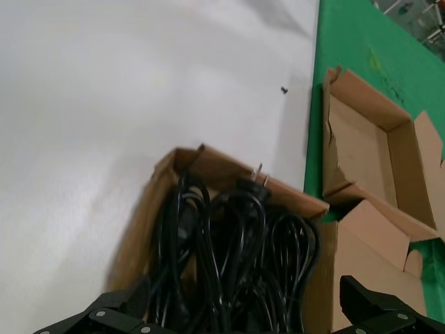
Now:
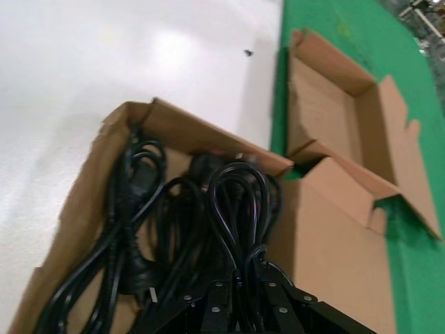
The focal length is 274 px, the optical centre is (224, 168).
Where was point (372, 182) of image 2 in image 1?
[409, 225]
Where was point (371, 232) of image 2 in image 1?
[408, 276]
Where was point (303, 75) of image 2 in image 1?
[337, 112]
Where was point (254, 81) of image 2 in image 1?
[289, 118]
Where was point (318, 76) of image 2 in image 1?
[351, 111]
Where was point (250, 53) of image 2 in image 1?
[286, 91]
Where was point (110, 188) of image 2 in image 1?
[158, 230]
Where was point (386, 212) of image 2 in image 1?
[423, 254]
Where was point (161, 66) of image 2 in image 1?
[203, 107]
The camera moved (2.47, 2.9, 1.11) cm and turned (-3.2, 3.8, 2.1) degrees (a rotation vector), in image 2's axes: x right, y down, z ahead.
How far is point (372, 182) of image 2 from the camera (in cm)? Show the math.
In image 1: (409, 225)
Lens distortion: small
Corrected for the turn = (409, 225) rotated by (3.2, -3.8, -2.1) degrees = (384, 201)
Disparity in y = 201 - 182 = 19 px
Pixels from centre = 201 - 168 = 33 px
Depth = (focal length · move down - pixels from centre · move ahead) / disparity = (274 · 2.9 - 33 · 1.11) / 19 = (794.6 - 36.63) / 19 = 757.97 / 19 = 39.9 cm
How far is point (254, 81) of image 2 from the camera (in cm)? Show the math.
In image 1: (289, 118)
Lens distortion: small
Corrected for the turn = (289, 118) rotated by (3.2, -3.8, -2.1) degrees = (269, 101)
Disparity in y = 101 - 81 = 20 px
Pixels from centre = 101 - 168 = -67 px
Depth = (focal length · move down - pixels from centre · move ahead) / disparity = (274 · 2.9 - (-67) · 1.11) / 20 = (794.6 - (-74.37)) / 20 = 868.97 / 20 = 43.4 cm
